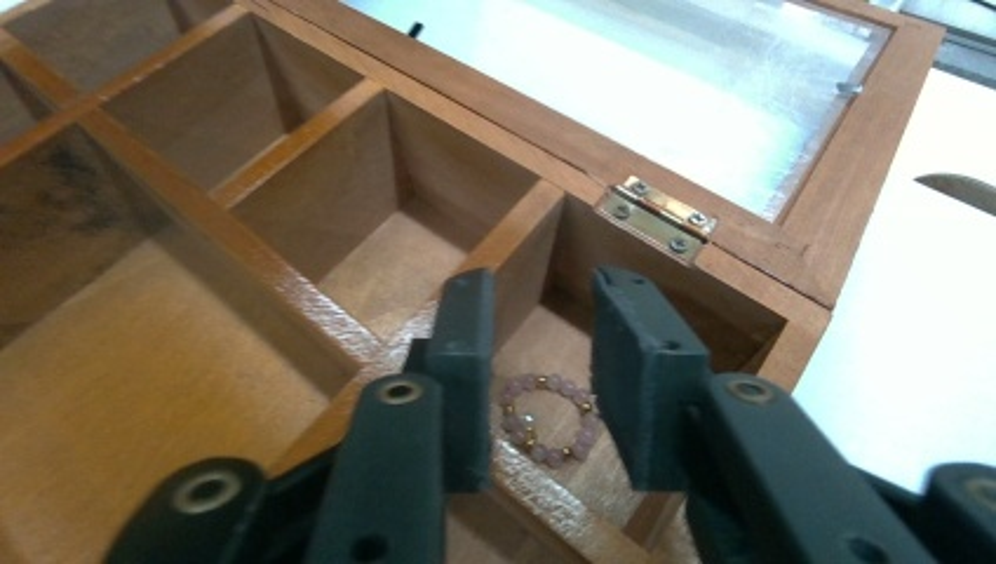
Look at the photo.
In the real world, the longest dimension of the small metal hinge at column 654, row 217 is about 1.0 inches.
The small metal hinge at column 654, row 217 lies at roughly 4.8 inches from the camera.
